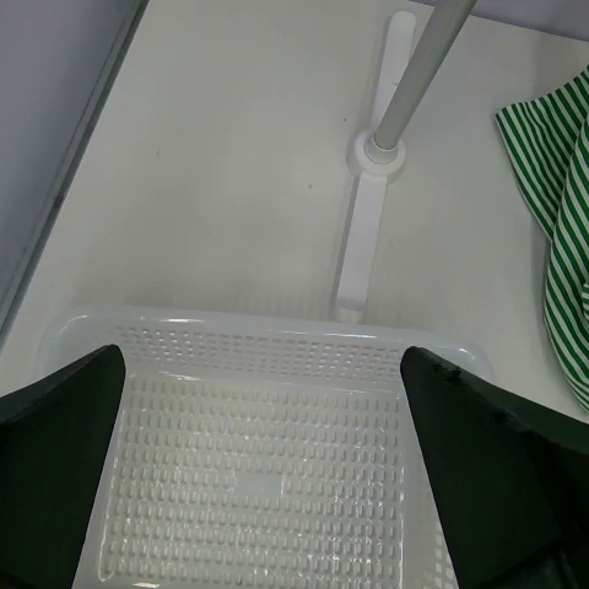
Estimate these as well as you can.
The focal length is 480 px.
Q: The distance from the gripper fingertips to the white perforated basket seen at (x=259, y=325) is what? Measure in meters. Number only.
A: 0.218
